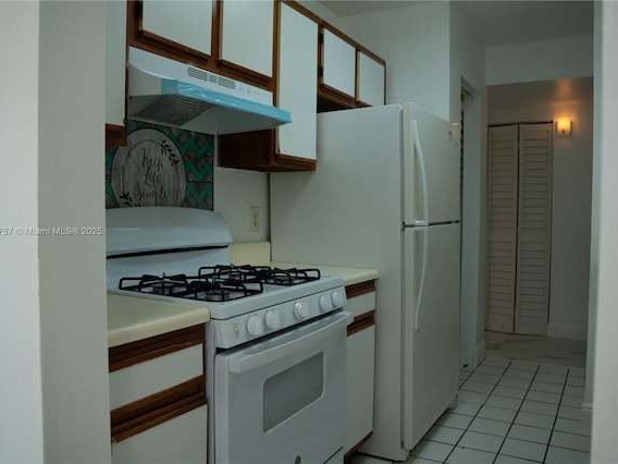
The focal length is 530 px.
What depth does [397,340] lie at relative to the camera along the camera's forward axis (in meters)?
2.42

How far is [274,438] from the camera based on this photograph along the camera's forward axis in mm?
1649

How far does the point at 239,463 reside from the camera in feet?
4.95

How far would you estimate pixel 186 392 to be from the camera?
1409mm

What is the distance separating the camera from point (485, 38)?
400 centimetres

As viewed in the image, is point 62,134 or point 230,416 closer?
point 62,134

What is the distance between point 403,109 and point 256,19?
743 millimetres

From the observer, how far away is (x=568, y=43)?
397 centimetres

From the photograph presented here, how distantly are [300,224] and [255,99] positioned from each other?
742mm

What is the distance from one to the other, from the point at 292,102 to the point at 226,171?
17.8 inches

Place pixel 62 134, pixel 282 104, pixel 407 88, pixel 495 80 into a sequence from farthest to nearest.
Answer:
pixel 495 80 → pixel 407 88 → pixel 282 104 → pixel 62 134

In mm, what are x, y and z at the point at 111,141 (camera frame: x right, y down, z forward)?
(-590, -271, 1591)

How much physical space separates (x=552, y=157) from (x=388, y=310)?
124 inches

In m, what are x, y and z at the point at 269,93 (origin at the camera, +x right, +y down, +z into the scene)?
(-0.16, -0.58, 2.21)

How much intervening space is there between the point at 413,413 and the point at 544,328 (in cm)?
295

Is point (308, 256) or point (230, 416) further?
point (308, 256)

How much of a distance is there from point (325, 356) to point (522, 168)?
366cm

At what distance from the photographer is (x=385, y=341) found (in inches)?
96.4

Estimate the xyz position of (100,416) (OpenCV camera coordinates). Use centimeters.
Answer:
(-39, 35, 101)

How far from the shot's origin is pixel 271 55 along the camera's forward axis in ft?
7.29

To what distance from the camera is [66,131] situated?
923mm

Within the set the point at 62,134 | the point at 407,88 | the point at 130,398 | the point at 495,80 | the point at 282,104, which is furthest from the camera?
the point at 495,80

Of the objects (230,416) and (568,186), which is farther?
(568,186)
